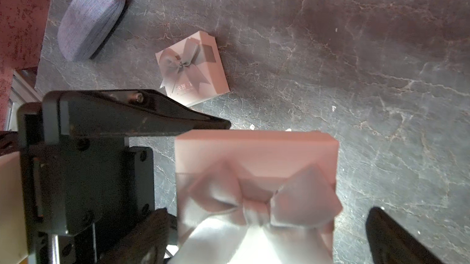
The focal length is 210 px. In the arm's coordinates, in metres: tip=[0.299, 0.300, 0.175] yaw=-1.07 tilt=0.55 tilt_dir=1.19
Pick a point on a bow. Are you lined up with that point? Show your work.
Bow: pixel (303, 205)
Spot straight below the gripper: (265, 222)
Offset right in the image ≈ 0.018 m
Offset up in the image ≈ 0.014 m
Image right, in the arm's axes = (cos(yaw), sin(yaw)) = (cos(-1.07), sin(-1.07)) = (0.480, -0.877)
Image up, in the arm's axes = (-sin(yaw), cos(yaw)) = (0.877, 0.480)
Move = offset right × image right + offset up × image up = 0.018 × (0.480, -0.877) + 0.014 × (0.877, 0.480) = (0.021, -0.009) m
Goal = tip + move = (0.299, 0.300) + (0.021, -0.009) = (0.320, 0.291) m
Length of the move = √(0.021² + (-0.009)²) = 0.023 m
Lined up (within 0.02 m)? 0.023 ≥ 0.02, so no
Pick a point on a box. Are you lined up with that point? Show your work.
Box: pixel (191, 66)
Spot straight below the gripper: (265, 222)
Offset right in the image ≈ -0.141 m
Offset up in the image ≈ 0.085 m
Image right, in the arm's axes = (cos(yaw), sin(yaw)) = (cos(-1.07), sin(-1.07)) = (0.480, -0.877)
Image up, in the arm's axes = (-sin(yaw), cos(yaw)) = (0.877, 0.480)
Move = offset right × image right + offset up × image up = -0.141 × (0.480, -0.877) + 0.085 × (0.877, 0.480) = (0.007, 0.164) m
Goal = tip + move = (0.299, 0.300) + (0.007, 0.164) = (0.306, 0.464) m
Length of the move = √(0.007² + 0.164²) = 0.164 m
Lined up (within 0.02 m)? 0.164 ≥ 0.02, so no
